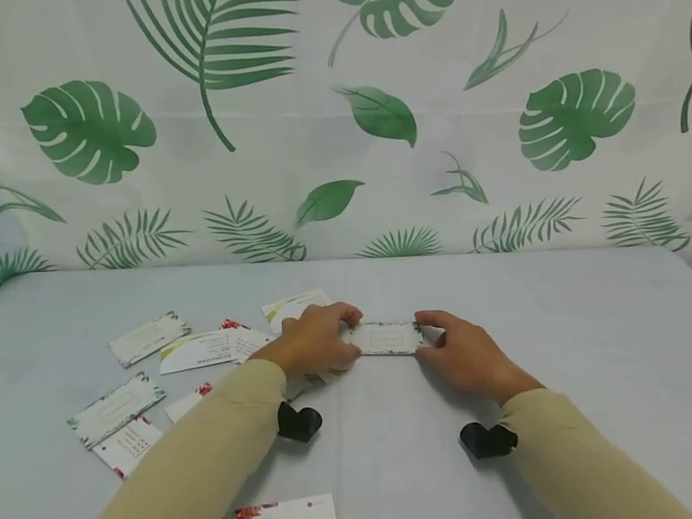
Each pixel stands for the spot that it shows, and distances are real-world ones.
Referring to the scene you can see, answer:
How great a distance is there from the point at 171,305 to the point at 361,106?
0.385m

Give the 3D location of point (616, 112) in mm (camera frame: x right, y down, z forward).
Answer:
(331, -200, 572)

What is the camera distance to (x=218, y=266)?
72.1cm

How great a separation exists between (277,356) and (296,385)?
0.280ft

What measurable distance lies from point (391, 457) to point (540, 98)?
474mm

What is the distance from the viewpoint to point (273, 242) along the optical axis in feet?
2.299

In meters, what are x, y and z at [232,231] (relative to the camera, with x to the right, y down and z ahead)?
(-0.168, -0.046, 0.679)

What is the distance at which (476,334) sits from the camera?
0.495m

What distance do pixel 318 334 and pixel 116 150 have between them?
0.366 metres

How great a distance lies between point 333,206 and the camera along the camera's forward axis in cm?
65.0

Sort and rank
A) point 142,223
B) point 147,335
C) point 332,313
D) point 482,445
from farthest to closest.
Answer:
point 142,223, point 147,335, point 332,313, point 482,445

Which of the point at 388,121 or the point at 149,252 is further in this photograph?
the point at 149,252

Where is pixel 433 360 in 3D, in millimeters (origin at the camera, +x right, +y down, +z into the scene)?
(96, 123, 524)

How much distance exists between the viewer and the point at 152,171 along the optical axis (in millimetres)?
608

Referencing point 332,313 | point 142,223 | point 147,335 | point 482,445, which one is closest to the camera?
point 482,445

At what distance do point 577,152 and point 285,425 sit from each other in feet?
1.692

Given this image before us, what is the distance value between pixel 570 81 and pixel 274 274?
472mm

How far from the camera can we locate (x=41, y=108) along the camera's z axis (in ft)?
1.699

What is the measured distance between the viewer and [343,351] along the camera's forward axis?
53.1 cm

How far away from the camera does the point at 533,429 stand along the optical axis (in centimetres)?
40.3

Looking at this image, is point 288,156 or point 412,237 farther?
point 412,237

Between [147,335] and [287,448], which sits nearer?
[287,448]

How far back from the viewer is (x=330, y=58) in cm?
50.2
